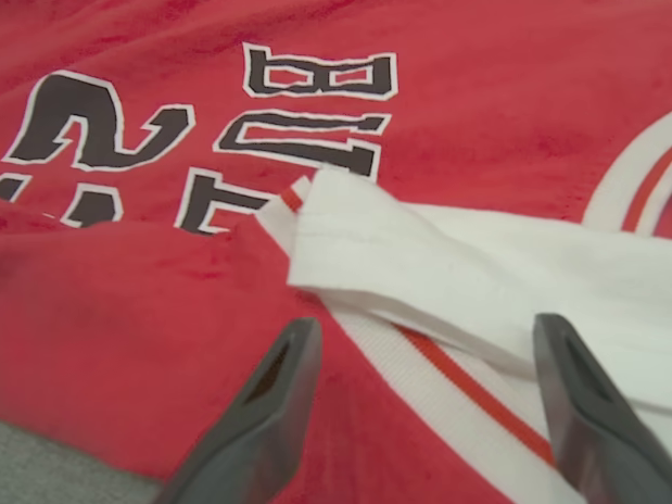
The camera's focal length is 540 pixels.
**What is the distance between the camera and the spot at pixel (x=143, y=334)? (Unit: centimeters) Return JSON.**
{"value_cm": 14.3}

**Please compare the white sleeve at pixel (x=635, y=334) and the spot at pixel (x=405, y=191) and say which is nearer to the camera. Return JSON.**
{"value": "white sleeve at pixel (x=635, y=334)"}

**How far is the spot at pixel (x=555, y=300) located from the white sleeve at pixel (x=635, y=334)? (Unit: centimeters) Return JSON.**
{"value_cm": 1.8}

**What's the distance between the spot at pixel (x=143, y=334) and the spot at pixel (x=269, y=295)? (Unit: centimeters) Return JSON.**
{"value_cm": 3.5}

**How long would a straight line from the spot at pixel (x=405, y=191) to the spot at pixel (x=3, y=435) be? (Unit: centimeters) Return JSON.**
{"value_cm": 13.1}

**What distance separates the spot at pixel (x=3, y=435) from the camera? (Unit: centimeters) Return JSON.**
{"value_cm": 15.5}

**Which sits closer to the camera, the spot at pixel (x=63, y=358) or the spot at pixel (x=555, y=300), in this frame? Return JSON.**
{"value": "spot at pixel (x=555, y=300)"}

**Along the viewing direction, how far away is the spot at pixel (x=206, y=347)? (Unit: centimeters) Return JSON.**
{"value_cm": 13.5}

